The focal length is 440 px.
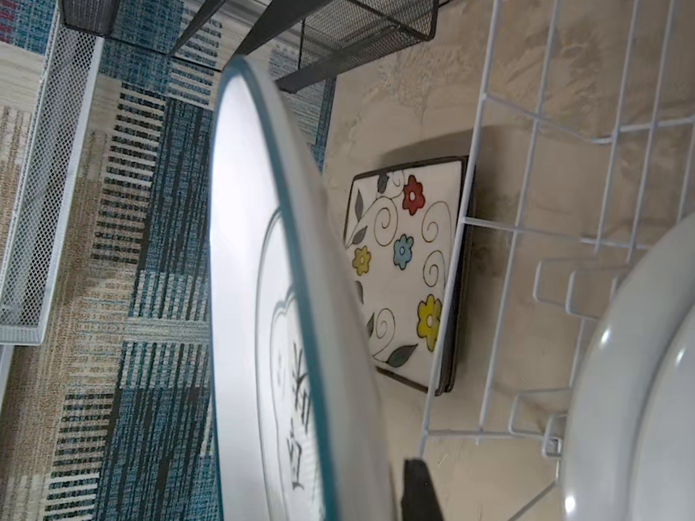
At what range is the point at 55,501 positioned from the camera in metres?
0.687

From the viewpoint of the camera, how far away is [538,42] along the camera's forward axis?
0.399 m

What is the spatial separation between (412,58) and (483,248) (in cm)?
28.1

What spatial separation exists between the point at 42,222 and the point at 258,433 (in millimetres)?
551

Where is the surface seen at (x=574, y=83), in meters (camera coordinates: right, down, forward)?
(0.195, -0.143, 0.362)

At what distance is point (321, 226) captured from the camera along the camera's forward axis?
0.256 ft

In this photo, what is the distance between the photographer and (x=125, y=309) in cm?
70.3

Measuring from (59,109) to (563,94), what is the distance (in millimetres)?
616

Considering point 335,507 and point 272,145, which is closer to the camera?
point 335,507

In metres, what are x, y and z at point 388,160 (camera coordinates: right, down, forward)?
(0.057, -0.127, 0.589)

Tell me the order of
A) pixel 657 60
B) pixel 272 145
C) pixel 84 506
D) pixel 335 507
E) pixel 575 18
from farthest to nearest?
pixel 84 506, pixel 575 18, pixel 657 60, pixel 272 145, pixel 335 507

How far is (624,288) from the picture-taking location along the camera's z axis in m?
0.152

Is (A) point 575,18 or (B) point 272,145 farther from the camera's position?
(A) point 575,18

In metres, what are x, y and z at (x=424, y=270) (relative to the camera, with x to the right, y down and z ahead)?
(0.080, 0.008, 0.450)

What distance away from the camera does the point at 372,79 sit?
2.131 feet

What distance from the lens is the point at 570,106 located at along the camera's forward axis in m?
0.362

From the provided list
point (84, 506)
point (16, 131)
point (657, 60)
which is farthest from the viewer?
point (84, 506)

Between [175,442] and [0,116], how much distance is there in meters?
0.508

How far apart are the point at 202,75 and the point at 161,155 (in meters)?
0.137

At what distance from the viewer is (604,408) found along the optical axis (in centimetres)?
14.5

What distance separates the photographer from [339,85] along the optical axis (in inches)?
29.20

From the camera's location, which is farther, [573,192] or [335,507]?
[573,192]

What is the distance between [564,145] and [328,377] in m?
0.366
